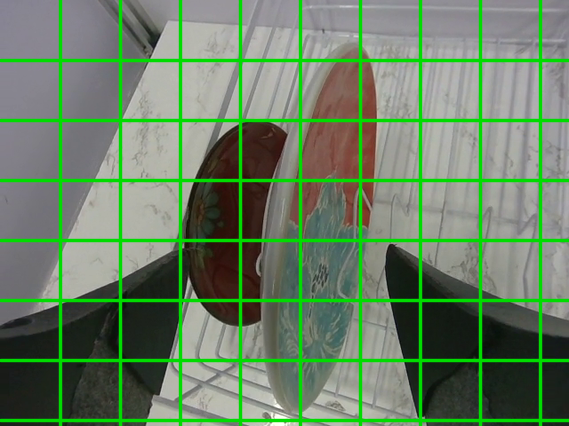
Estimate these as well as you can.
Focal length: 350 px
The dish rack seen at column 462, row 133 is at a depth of 34.7 centimeters.
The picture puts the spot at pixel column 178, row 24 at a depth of 48.0 centimeters.
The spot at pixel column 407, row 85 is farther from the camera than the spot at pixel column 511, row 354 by 31.3 centimeters.
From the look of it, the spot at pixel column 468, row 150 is 34.1 centimeters from the camera.
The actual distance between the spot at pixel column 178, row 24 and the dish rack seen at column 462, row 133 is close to 39.9 centimeters.
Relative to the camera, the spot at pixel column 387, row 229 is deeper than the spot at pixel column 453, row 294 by 24.3 centimeters.
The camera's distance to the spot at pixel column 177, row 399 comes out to 32.8 centimeters.
